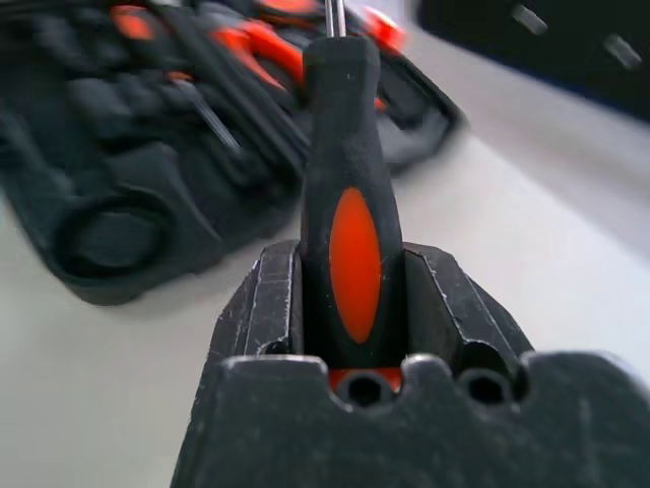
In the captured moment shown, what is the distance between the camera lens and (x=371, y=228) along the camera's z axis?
8.8 centimetres

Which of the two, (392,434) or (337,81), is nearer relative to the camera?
(392,434)

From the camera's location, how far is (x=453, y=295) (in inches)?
2.75

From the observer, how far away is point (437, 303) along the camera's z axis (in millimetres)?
70

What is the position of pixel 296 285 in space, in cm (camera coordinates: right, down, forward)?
(-0.5, 0.9, 7.6)

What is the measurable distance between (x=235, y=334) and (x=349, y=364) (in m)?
0.03

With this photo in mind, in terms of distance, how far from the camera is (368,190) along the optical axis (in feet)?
0.30

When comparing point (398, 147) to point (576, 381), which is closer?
point (576, 381)

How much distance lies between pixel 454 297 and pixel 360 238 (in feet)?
0.08

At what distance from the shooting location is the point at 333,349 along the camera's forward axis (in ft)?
0.27

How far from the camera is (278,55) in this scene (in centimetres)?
28.8

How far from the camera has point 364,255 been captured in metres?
0.09

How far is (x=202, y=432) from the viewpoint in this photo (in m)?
0.05

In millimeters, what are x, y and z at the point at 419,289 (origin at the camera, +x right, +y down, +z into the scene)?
(20, 10, 79)

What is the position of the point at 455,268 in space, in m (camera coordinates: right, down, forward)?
(0.026, 0.006, 0.078)

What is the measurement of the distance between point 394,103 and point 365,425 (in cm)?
28.9

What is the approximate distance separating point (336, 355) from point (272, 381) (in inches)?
1.04

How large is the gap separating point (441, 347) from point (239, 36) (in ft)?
0.95

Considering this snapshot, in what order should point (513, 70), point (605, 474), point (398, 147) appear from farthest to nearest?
point (513, 70) → point (398, 147) → point (605, 474)

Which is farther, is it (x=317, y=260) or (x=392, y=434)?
(x=317, y=260)

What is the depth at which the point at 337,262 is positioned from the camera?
0.09 m

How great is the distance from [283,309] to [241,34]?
28.6cm

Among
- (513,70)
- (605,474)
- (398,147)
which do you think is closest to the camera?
(605,474)
